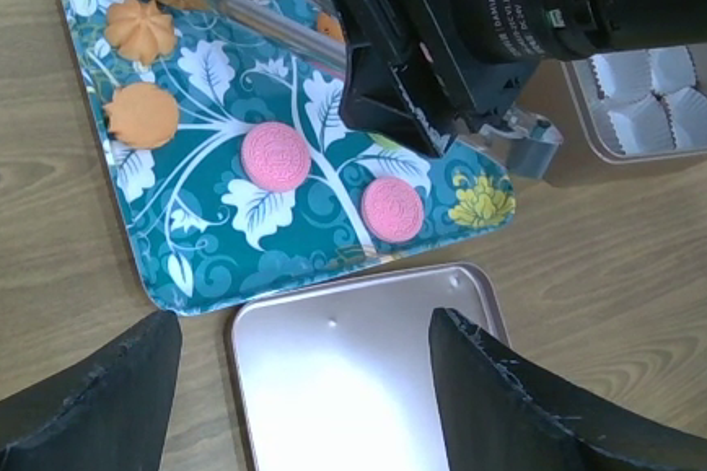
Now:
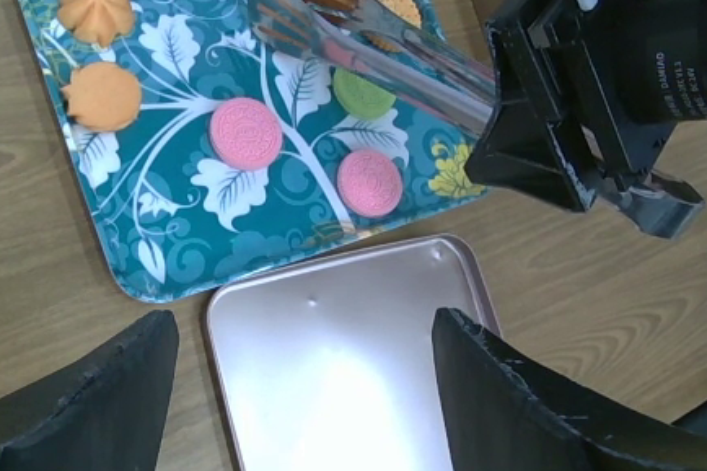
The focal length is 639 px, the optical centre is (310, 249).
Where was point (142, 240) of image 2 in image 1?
[172, 254]
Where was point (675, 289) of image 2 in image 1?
[686, 327]
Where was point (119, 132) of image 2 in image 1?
[156, 150]
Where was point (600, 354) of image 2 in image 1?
[611, 388]
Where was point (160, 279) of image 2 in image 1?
[188, 293]
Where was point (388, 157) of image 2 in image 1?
[411, 185]
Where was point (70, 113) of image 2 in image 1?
[111, 129]
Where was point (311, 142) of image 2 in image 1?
[338, 168]
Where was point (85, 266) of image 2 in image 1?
[117, 277]
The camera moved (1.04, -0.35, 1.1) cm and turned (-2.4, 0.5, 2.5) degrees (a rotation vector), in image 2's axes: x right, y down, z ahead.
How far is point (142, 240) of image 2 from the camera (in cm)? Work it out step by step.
Same point in image 1: (172, 254)
Lens distortion: small
Corrected for the turn = (172, 254) rotated by (2.4, -0.5, -2.5) degrees = (166, 233)
Shift in x = 166 − 142 = 24 px
Pixels from centre = 166 − 310 = -144 px
Depth = (focal length × move right − pixels from centre × move ahead) / shift = (639 × 1.04 − (-144) × 1.1) / 24 = (664.56 − (-158.4)) / 24 = 822.96 / 24 = 34.3 cm
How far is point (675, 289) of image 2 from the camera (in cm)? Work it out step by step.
Same point in image 1: (686, 327)
Lens distortion: small
Corrected for the turn = (686, 327) rotated by (2.4, -0.5, -2.5) degrees = (680, 283)
Shift in y = 283 − 289 = -6 px, too small to triangulate
Depth ≈ 50.0 cm
